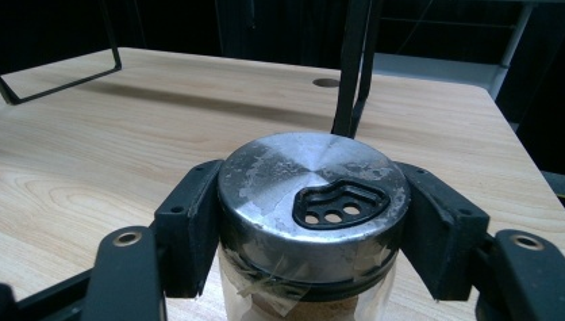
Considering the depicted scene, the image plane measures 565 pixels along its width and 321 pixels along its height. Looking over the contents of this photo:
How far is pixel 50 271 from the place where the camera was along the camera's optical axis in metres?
0.179

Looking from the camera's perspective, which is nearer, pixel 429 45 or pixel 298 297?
pixel 298 297

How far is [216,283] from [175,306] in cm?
2.5

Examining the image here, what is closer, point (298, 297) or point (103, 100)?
point (298, 297)

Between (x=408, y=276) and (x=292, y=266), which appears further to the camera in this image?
(x=408, y=276)

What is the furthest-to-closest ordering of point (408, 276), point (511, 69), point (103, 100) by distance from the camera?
point (511, 69)
point (103, 100)
point (408, 276)

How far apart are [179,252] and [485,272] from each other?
0.217 ft

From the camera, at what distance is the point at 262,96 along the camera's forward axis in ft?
1.440

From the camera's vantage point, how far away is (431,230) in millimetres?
71

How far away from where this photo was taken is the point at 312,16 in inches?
78.95

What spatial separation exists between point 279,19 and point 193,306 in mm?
2122

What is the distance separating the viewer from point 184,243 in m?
0.065

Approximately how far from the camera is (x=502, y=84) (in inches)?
61.50

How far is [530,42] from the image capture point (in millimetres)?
1449

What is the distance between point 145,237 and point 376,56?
6.321 feet

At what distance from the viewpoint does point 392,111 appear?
15.61 inches

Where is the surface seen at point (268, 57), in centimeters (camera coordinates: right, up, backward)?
(-9.5, 68.2, -194.8)

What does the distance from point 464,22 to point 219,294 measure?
188.1 centimetres

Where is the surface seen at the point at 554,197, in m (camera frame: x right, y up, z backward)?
(0.230, -0.031, -0.247)

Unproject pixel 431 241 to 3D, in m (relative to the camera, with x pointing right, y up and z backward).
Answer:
(0.036, -0.020, -0.071)

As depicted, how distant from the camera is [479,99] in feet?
1.450

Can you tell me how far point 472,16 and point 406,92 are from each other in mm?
1464

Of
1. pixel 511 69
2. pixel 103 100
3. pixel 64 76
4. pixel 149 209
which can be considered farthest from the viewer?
pixel 511 69
